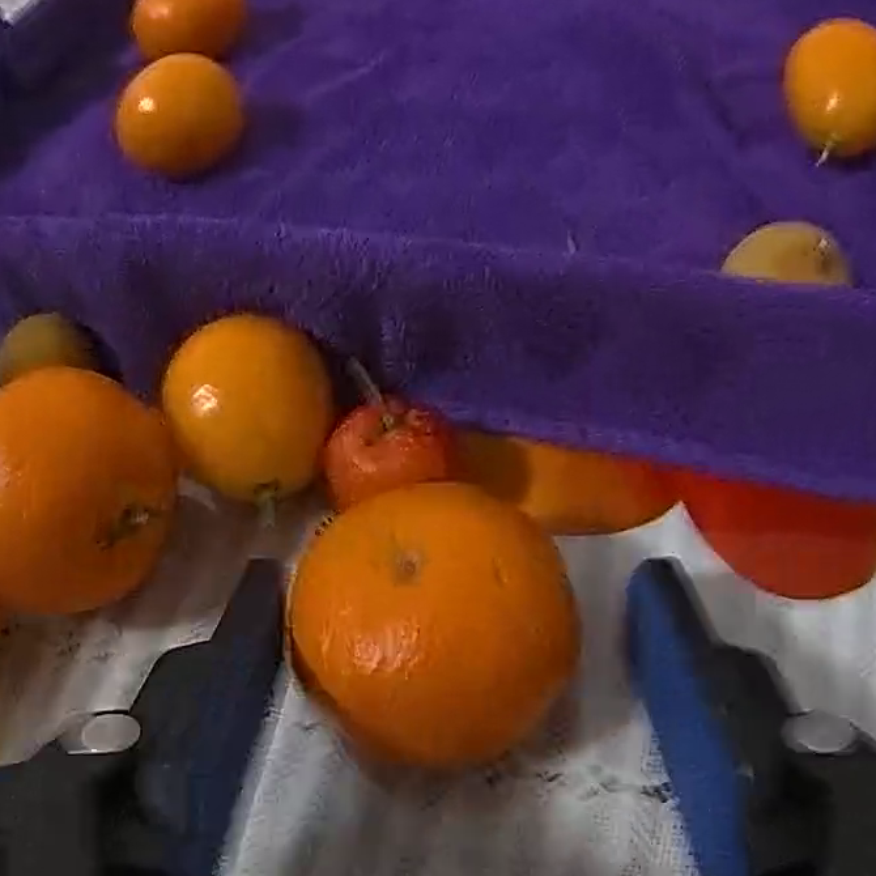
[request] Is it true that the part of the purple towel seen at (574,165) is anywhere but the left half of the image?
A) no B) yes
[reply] B
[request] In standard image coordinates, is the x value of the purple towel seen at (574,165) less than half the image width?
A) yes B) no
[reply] B
